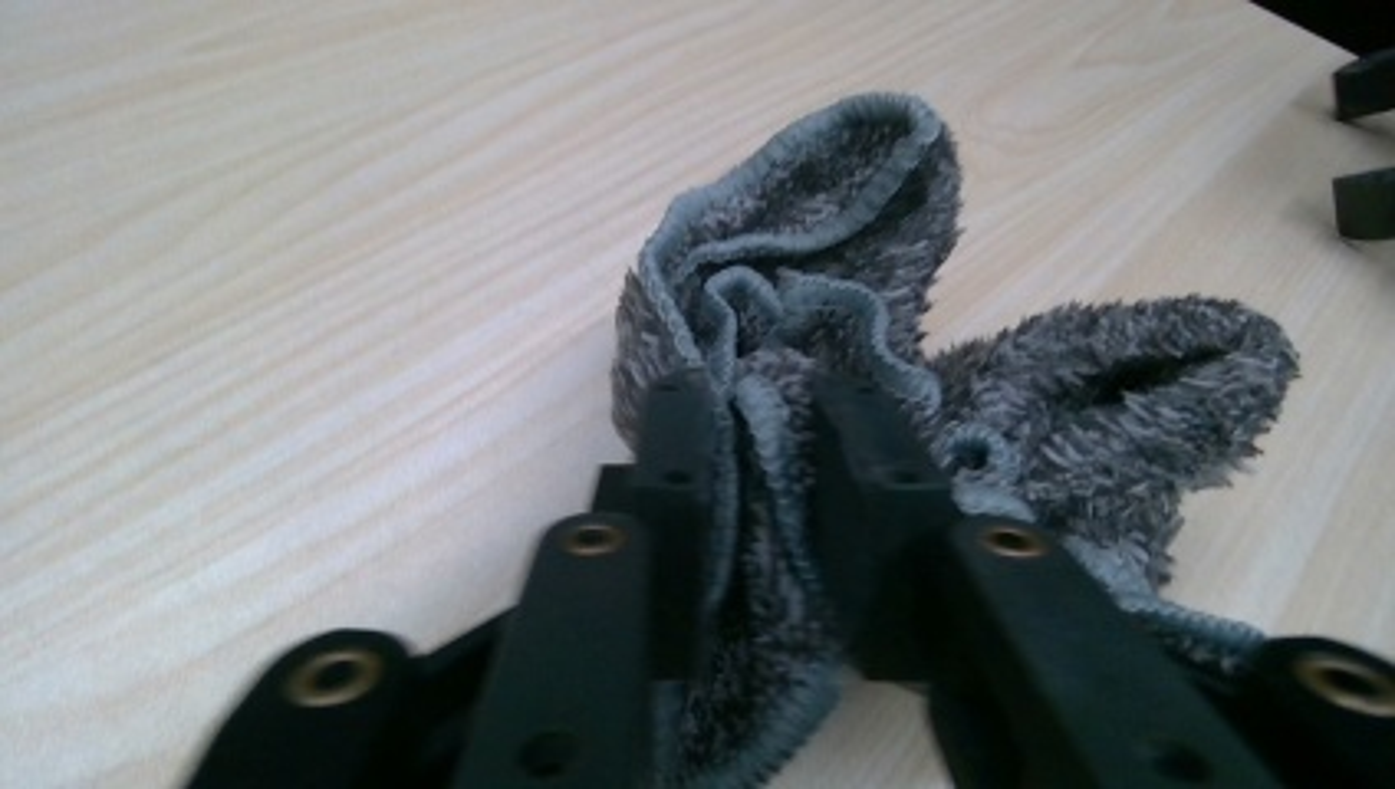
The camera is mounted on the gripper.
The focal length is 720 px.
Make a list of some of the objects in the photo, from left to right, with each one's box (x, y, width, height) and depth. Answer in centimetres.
black plastic part: [451, 513, 200, 276]; 6.2 cm
black plastic part: [592, 368, 125, 313]; 9.4 cm
black plastic part: [813, 378, 148, 303]; 9.1 cm
black plastic part: [934, 519, 343, 270]; 6.2 cm
black plastic part: [1230, 638, 165, 151]; 6.5 cm

